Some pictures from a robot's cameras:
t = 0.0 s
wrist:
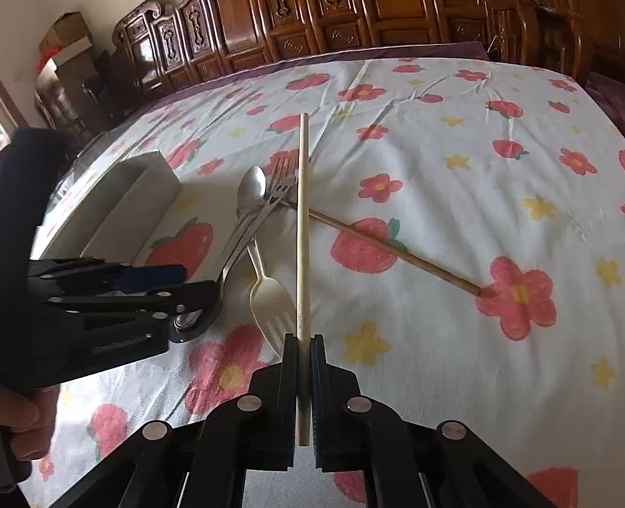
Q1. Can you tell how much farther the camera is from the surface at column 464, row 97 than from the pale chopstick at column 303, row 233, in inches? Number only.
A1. 6.0

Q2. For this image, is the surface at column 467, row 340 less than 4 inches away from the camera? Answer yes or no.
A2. No

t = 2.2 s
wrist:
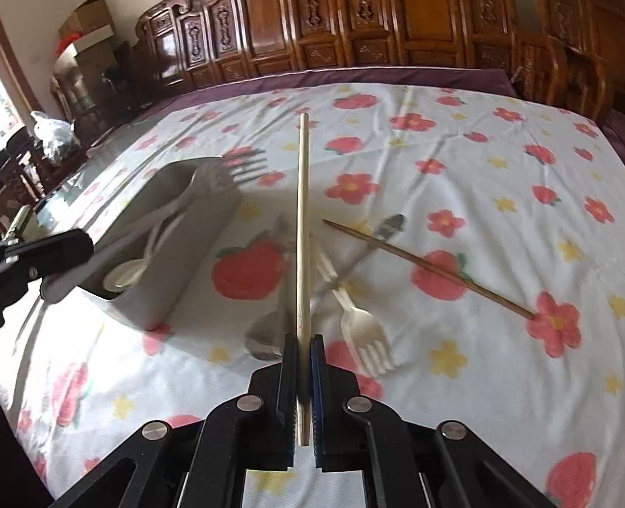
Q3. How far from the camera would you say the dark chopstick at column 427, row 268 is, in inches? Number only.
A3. 9.4

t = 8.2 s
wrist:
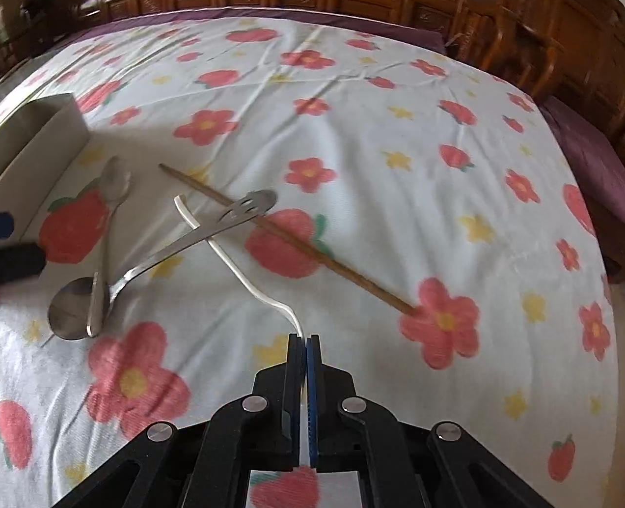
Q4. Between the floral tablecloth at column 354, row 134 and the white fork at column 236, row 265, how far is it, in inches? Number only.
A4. 6.1

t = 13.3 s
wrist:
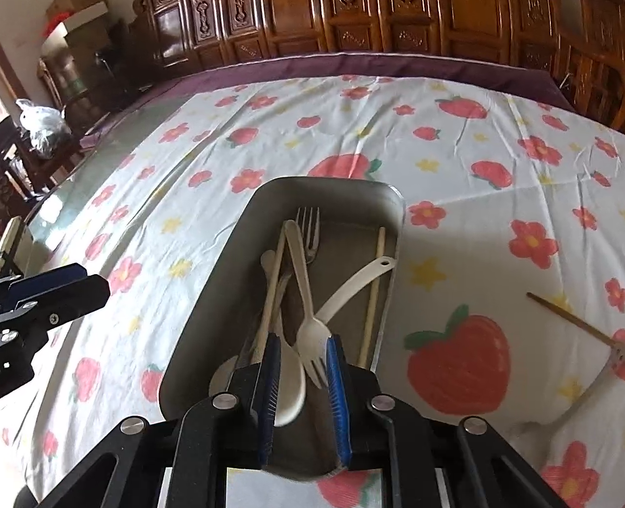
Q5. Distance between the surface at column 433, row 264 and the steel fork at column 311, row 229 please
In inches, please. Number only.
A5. 4.4

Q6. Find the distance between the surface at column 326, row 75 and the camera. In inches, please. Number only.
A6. 32.2

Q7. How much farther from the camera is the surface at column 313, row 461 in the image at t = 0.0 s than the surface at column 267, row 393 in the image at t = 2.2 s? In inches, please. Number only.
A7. 1.7

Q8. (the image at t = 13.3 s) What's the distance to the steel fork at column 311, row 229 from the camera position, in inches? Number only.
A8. 10.7

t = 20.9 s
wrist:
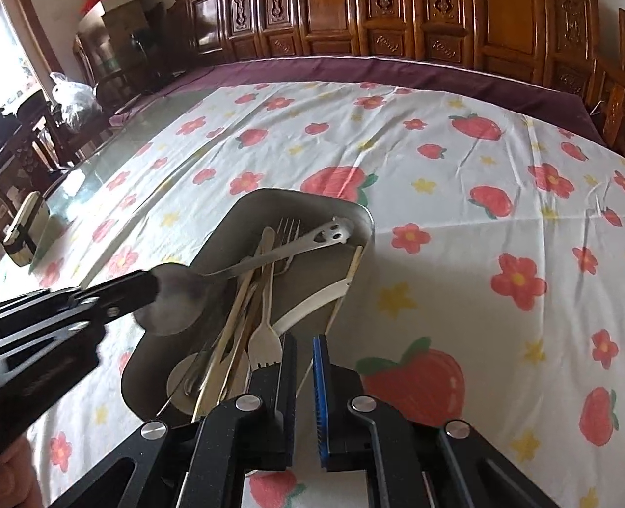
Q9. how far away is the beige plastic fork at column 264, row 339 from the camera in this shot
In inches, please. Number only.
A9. 8.1

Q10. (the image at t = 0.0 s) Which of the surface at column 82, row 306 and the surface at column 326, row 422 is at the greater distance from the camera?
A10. surface at column 82, row 306

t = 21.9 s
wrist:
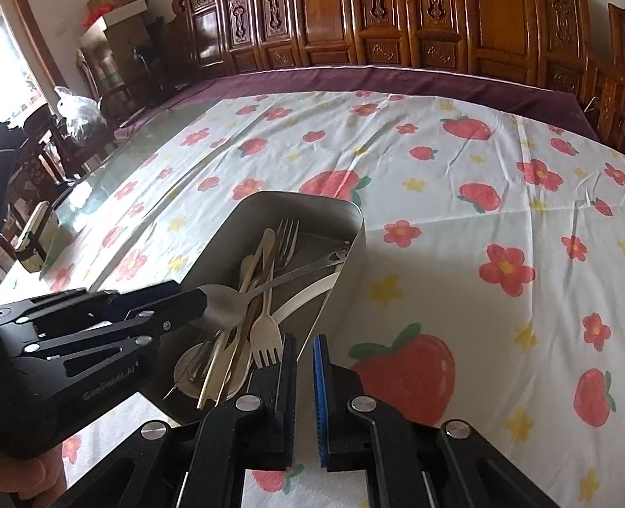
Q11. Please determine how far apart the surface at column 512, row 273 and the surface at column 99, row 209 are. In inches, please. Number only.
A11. 26.4

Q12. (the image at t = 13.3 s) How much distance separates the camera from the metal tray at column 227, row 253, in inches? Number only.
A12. 8.5

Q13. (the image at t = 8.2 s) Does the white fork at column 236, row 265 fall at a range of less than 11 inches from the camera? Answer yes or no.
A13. Yes

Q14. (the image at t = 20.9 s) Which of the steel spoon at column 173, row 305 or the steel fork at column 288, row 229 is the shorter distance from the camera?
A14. steel spoon

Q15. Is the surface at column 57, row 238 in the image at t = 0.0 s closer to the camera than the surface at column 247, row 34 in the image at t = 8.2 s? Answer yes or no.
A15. Yes

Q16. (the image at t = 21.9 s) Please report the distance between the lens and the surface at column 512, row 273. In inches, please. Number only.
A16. 9.1

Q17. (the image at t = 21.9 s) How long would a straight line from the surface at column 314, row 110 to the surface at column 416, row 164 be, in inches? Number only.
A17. 9.9

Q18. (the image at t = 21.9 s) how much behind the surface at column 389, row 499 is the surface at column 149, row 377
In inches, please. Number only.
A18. 2.1

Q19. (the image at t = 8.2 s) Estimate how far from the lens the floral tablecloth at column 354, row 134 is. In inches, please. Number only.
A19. 9.8

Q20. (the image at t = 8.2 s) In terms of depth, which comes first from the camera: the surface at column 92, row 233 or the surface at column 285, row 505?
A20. surface at column 285, row 505

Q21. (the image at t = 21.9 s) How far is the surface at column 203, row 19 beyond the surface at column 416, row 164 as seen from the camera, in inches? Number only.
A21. 34.2

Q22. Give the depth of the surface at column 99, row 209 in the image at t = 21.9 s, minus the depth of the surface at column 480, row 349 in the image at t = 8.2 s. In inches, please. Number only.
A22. 13.1

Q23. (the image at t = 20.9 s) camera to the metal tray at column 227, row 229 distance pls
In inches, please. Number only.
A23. 9.9

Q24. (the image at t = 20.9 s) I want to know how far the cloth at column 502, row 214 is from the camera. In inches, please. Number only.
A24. 10.5

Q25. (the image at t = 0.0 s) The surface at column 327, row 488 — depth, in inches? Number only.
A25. 4.6

